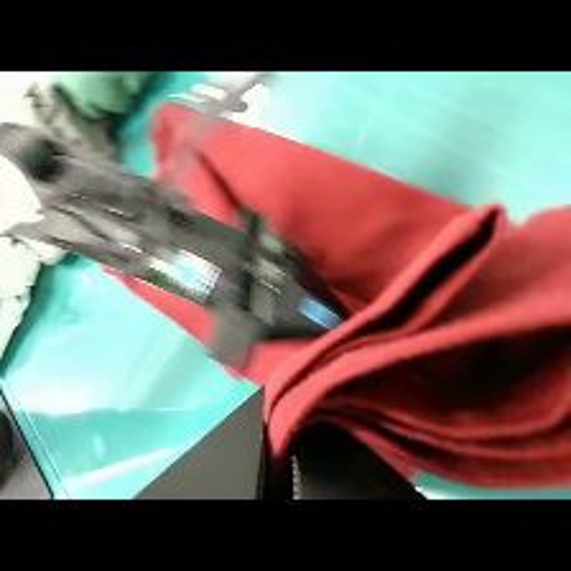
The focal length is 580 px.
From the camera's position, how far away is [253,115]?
0.55 metres

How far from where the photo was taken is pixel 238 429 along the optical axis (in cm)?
13.5

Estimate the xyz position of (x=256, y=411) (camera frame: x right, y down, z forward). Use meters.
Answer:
(0.002, 0.024, 0.149)

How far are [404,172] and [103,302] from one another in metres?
0.37

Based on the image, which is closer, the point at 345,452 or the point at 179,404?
the point at 345,452

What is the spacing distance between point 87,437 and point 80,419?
25 millimetres

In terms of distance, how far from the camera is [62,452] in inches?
26.30

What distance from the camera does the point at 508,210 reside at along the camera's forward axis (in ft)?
1.25

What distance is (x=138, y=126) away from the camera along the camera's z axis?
0.66 metres

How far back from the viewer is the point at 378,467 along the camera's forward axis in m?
0.12

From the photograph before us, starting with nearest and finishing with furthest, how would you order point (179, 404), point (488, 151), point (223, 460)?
point (223, 460)
point (488, 151)
point (179, 404)

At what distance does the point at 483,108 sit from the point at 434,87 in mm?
44

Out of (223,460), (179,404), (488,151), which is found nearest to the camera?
(223,460)

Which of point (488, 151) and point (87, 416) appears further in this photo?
point (87, 416)

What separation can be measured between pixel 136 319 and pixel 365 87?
32.0 cm

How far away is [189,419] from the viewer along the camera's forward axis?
0.55m

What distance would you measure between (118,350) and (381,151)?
0.34 meters

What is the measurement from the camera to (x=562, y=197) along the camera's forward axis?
363 millimetres

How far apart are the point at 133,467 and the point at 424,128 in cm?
41.1

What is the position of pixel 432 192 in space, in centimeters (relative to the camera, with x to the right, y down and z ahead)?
(13.3, -9.0, 42.2)

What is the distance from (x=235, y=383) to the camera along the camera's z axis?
0.52m

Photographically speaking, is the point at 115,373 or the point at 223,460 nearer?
the point at 223,460

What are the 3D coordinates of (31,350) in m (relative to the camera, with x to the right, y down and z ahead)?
(-0.274, 0.043, 0.743)
